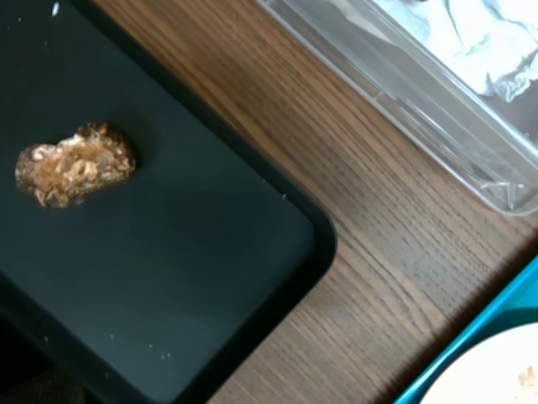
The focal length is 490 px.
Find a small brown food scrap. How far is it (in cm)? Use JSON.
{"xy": [67, 169], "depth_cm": 26.6}
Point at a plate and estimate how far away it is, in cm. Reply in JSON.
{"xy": [492, 383], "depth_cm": 29.6}
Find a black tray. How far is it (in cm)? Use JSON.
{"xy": [133, 288], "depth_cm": 29.4}
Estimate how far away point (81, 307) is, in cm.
29.3
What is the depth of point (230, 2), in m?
0.29
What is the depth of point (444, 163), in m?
0.30
